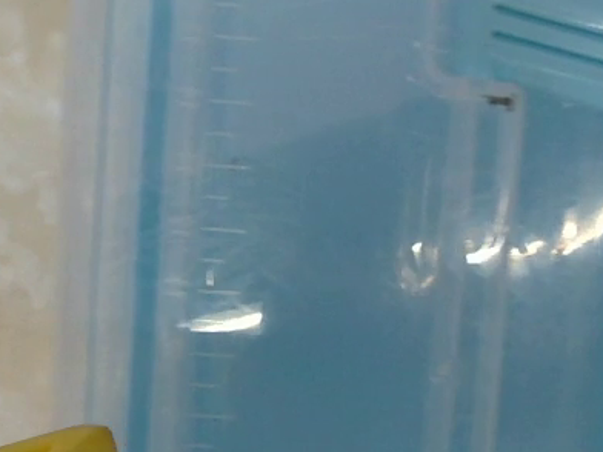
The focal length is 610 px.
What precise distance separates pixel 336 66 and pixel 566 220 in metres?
0.101

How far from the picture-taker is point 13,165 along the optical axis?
0.229m

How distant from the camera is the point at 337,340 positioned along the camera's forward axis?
0.721ft

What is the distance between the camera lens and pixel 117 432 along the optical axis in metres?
0.227

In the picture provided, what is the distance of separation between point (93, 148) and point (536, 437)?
7.66 inches

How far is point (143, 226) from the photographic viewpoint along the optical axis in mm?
226

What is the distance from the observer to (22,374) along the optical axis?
0.231 metres

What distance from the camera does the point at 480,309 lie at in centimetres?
21.7

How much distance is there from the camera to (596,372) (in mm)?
214

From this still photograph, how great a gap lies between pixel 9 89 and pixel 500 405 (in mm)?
212

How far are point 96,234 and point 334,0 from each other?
12.1 cm

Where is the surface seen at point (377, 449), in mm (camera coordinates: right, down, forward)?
(28, 83, 220)

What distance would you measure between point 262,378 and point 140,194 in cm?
8.0

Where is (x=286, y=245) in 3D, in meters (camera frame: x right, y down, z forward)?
(-0.005, 0.007, 0.220)

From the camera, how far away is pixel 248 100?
0.724 feet

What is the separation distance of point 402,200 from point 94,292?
0.384ft

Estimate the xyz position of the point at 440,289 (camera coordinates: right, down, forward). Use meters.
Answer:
(0.051, 0.023, 0.217)

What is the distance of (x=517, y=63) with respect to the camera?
21.3 centimetres
